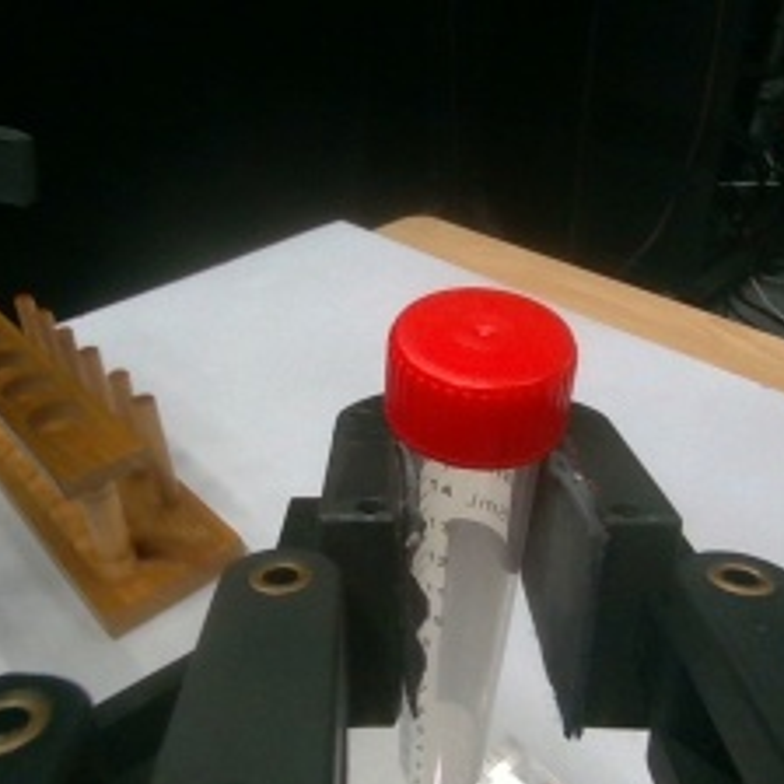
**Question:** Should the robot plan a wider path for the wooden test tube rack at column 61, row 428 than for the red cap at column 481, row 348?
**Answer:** yes

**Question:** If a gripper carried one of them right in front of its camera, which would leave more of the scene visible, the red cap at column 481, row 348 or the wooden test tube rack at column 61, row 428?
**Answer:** the red cap

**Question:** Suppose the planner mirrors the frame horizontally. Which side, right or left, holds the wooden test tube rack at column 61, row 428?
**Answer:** right

